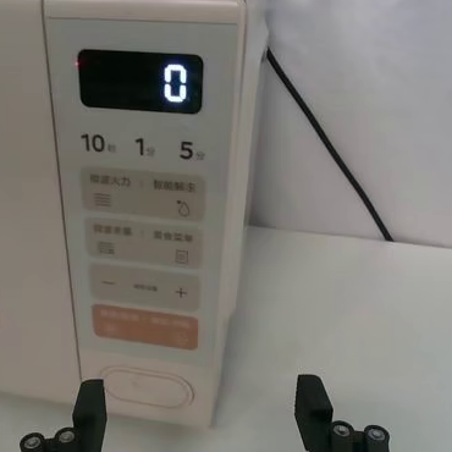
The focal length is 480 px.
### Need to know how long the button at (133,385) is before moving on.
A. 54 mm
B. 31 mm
A. 54 mm

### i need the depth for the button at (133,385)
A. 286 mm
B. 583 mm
A. 286 mm

